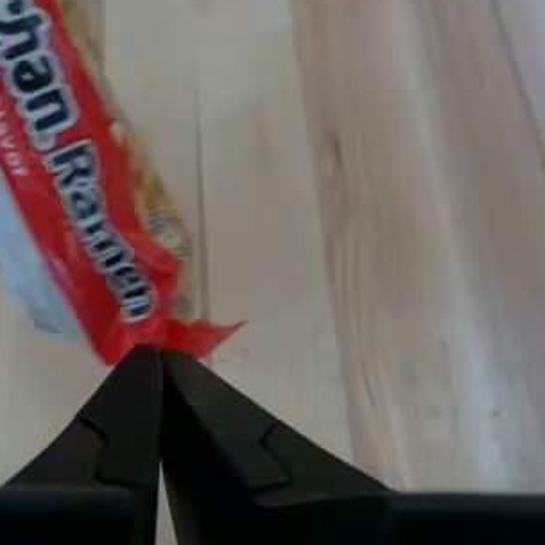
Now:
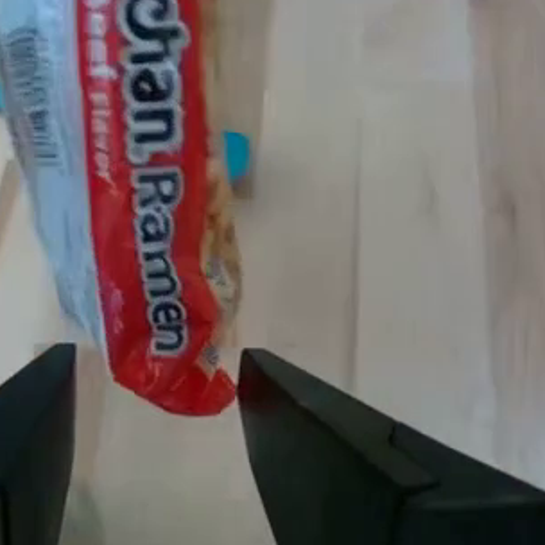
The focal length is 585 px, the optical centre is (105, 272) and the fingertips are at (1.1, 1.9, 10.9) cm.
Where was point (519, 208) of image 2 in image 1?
[341, 142]
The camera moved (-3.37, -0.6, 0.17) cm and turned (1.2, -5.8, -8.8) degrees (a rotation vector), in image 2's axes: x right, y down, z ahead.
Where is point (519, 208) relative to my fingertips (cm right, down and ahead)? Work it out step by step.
Same point in image 1: (341, 142)
Lens distortion: small
Without the rotation = (341, 142) rotated by (-1.2, 5.8, 8.8) degrees = (429, 193)
Shift in x = 429 − 519 = -90 px
Pixels from centre = 429 − 105 = 324 px
Depth = (focal length × move right − pixels from centre × move ahead) ÷ shift = (585 × (-3.37) − 324 × 0.17) ÷ (-90) = (-1971.45 − 55.08) ÷ (-90) = -2026.53 ÷ (-90) = 22.5 cm
Right of the camera ≈ 16.1 cm
Down from the camera ≈ -2.5 cm
Offset = (right, down, depth) − fingertips = (16.1, -2.5, 22.5) − (1.1, 1.9, 10.9) = (15.0, -4.4, 11.6) cm
Would closing now pinch that exact spot? no
